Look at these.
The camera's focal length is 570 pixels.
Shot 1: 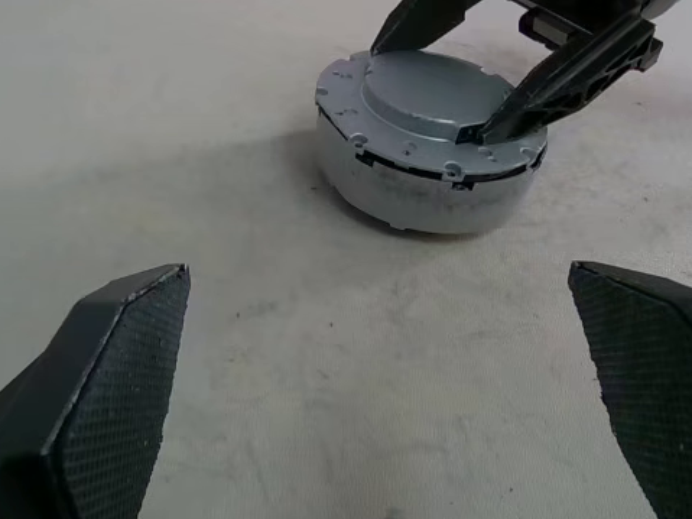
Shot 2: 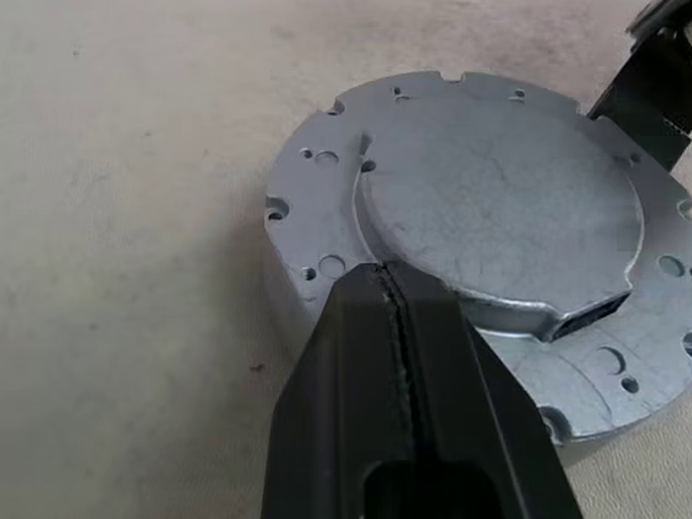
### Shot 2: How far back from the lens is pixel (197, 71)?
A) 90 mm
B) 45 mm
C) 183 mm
C

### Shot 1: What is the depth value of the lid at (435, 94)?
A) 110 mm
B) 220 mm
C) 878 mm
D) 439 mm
B

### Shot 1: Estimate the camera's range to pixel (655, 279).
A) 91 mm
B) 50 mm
A

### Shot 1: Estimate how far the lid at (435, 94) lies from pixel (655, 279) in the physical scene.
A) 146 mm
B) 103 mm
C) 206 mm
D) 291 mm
A

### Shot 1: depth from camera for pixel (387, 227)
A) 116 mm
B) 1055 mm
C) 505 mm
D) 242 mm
D

